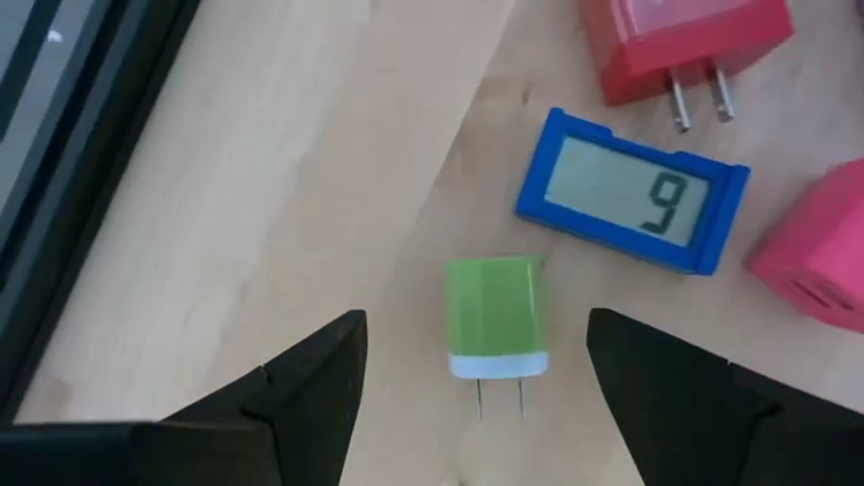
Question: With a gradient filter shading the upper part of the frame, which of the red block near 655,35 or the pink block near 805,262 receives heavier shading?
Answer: the red block

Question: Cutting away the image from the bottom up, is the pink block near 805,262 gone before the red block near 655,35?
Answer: yes

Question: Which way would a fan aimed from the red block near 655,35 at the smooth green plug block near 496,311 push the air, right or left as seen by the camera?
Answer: left

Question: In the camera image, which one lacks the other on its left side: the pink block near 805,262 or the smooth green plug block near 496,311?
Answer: the smooth green plug block

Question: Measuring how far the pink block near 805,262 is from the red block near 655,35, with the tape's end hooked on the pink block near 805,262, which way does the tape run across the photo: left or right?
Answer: left

